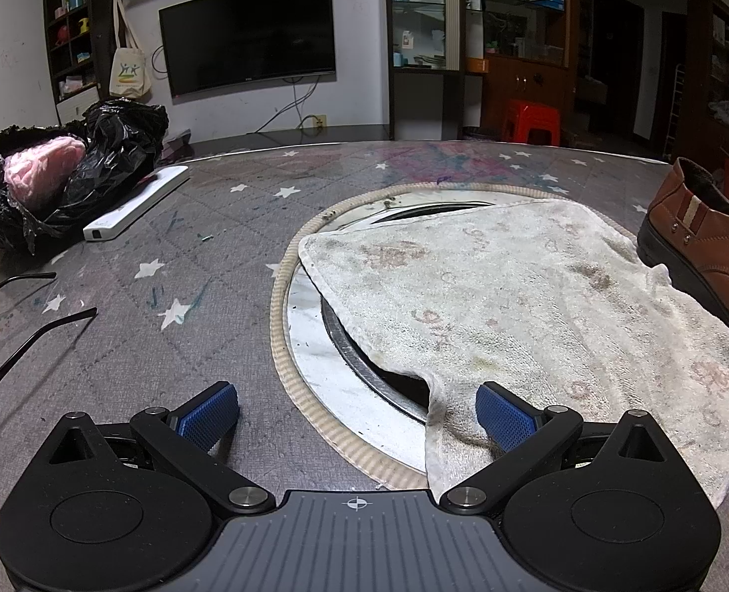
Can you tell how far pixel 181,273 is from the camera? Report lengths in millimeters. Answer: 230 mm
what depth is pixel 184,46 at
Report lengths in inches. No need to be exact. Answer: 64 in
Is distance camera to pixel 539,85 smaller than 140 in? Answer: Yep
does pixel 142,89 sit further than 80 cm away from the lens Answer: Yep
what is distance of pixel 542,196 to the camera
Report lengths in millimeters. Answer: 323 mm
